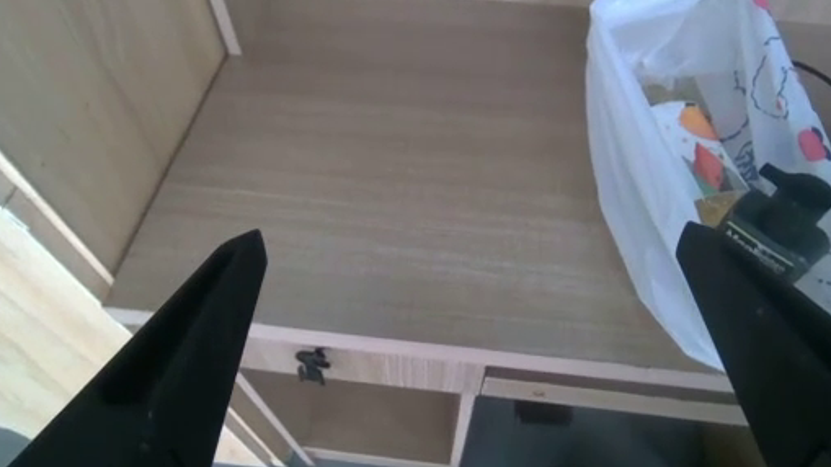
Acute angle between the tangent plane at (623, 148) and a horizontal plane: 90 degrees
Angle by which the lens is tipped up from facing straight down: 36 degrees
